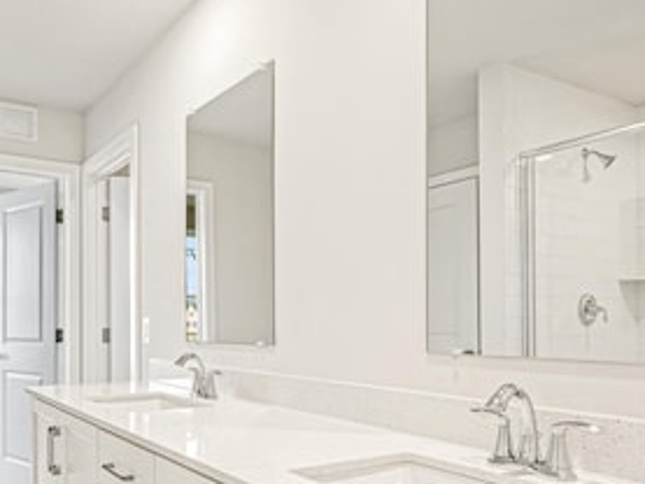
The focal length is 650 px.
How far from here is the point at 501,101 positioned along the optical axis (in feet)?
4.94

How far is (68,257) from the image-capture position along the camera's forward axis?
12.3ft

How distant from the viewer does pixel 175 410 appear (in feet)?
6.55

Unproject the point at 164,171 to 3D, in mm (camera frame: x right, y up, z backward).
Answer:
(-733, 314, -2911)

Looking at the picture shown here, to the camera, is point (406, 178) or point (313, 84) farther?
point (313, 84)

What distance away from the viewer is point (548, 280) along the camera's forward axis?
4.53ft

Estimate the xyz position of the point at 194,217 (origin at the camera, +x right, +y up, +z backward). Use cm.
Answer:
(-53, 9, -259)

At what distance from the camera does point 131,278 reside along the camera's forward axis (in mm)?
3383

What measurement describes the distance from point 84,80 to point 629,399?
3048 mm

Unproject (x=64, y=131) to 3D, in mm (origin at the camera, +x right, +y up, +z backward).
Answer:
(-1575, 661, -3804)

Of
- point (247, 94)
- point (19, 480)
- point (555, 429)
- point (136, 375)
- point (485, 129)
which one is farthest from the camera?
point (19, 480)

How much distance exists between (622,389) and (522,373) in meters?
0.20

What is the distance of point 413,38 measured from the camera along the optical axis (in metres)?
1.71

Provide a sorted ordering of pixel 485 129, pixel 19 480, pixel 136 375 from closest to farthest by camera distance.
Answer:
pixel 485 129, pixel 136 375, pixel 19 480

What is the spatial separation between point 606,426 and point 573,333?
19 centimetres

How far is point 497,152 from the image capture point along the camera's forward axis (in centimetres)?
149

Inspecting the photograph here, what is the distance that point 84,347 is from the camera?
3.69 m

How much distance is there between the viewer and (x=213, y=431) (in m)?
1.56

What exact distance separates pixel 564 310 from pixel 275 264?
1.01 meters

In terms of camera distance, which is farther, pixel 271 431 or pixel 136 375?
pixel 136 375

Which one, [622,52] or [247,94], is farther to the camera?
[247,94]

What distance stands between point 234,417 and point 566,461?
0.95 m

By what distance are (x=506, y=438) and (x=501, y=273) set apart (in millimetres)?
355
